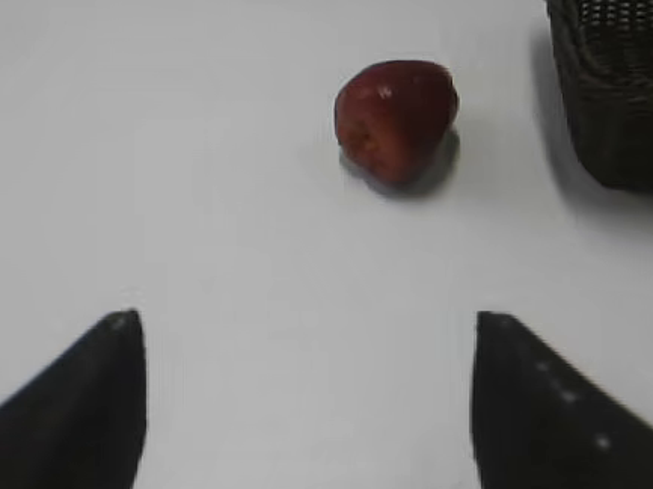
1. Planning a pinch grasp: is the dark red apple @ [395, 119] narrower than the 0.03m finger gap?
No.
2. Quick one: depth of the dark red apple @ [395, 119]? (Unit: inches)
About 17in.
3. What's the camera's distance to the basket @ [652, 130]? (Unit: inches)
About 16in.
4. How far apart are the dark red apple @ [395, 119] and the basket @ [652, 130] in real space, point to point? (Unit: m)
About 0.14m.
